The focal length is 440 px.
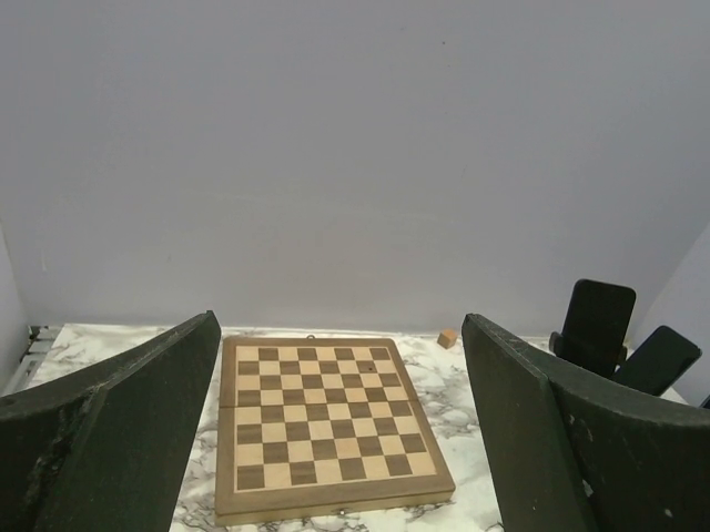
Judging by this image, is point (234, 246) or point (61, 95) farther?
point (234, 246)

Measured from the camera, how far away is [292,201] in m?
0.66

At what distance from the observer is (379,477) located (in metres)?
0.54

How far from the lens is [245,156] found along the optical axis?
0.61m

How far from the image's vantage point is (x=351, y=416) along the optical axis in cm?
60.6

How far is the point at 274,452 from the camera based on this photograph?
53.4 cm

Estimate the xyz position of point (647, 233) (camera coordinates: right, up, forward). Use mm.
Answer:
(558, 73, 830)

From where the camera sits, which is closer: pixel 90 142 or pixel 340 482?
pixel 340 482

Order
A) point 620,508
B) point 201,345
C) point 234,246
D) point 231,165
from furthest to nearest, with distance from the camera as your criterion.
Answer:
1. point 234,246
2. point 231,165
3. point 201,345
4. point 620,508

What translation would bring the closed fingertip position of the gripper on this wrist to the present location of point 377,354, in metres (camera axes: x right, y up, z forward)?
(0.039, -0.120, 0.580)

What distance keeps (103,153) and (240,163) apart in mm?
176

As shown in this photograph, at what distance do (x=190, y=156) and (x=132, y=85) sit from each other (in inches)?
4.22

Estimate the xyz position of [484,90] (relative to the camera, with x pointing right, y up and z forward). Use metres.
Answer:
(0.182, 0.261, 0.624)

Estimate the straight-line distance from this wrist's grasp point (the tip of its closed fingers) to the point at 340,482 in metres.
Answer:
0.44

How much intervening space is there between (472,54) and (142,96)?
0.44 m

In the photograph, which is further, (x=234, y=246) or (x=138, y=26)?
(x=234, y=246)

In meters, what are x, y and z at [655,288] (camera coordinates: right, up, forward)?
(0.634, -0.037, 0.918)

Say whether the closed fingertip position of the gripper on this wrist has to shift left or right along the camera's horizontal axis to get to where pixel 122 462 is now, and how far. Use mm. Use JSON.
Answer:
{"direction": "left", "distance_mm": 43}

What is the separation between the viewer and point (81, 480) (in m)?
0.08

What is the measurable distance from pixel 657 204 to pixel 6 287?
108.1 cm

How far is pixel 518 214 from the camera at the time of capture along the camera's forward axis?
0.75 meters

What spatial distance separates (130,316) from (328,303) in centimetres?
33.0

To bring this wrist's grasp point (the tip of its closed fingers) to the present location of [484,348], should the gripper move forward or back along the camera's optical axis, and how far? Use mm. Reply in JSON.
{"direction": "back", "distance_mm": 23}

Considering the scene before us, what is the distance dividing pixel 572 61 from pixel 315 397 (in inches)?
24.12

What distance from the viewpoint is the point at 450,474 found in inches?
22.01

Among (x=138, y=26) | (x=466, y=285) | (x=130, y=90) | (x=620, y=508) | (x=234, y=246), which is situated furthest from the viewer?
(x=466, y=285)

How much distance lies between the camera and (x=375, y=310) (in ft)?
2.63
